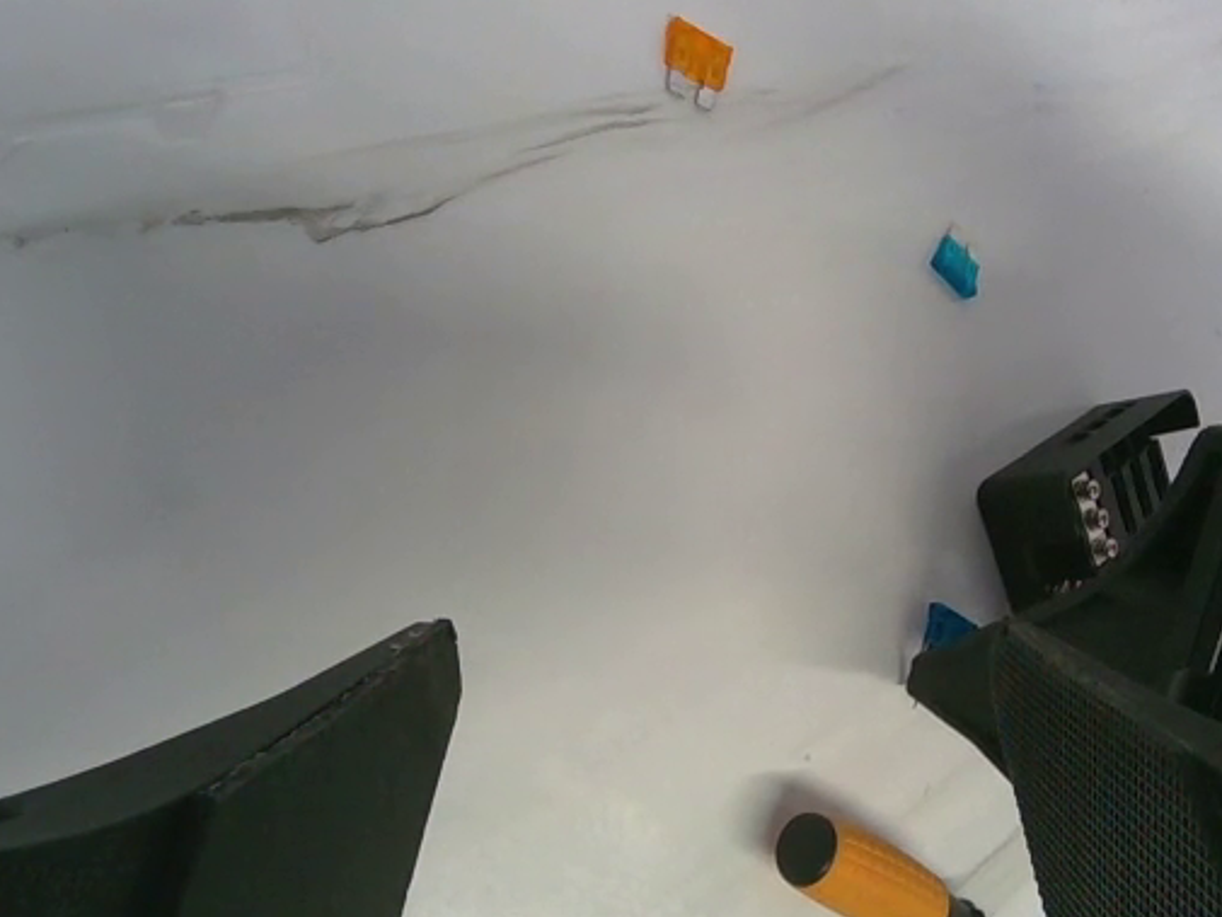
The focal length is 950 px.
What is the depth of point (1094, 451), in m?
0.30
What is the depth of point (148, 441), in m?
0.17
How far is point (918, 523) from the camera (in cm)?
28.9
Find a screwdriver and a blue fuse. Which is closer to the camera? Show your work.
Screwdriver: at (865, 879), depth ≈ 23.9 cm
Blue fuse: at (952, 262), depth ≈ 30.1 cm
Comparison: 23.9 < 30.1
Closer: screwdriver
